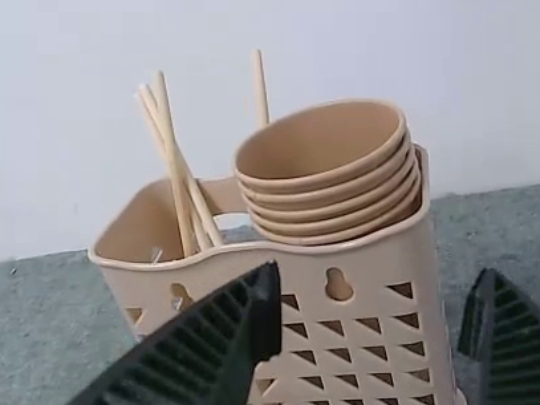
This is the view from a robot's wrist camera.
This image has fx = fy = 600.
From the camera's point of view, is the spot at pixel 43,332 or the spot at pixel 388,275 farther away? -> The spot at pixel 43,332
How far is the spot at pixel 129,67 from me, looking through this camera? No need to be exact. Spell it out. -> Five hundred fifty millimetres
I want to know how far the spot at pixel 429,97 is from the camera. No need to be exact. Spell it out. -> Four hundred eighty-eight millimetres
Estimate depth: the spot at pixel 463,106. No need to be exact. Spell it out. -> Four hundred eighty-one millimetres
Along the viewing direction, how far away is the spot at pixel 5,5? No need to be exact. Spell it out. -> Five hundred forty-six millimetres
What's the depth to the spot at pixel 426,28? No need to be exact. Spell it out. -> Four hundred fifty-seven millimetres
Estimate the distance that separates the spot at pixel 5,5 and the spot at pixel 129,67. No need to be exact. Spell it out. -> One hundred twenty-one millimetres
